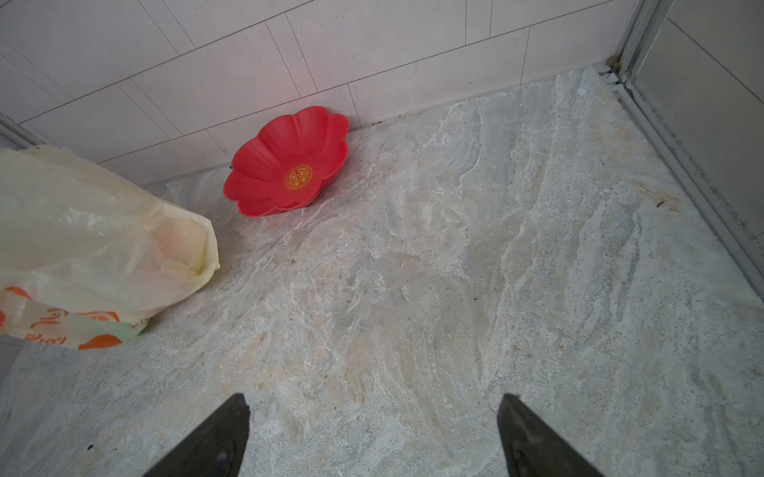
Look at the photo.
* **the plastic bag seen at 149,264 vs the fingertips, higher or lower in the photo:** higher
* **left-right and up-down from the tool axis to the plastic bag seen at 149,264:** left: 320 mm, down: 98 mm
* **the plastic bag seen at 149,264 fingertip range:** 432 mm
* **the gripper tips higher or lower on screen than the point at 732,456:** higher
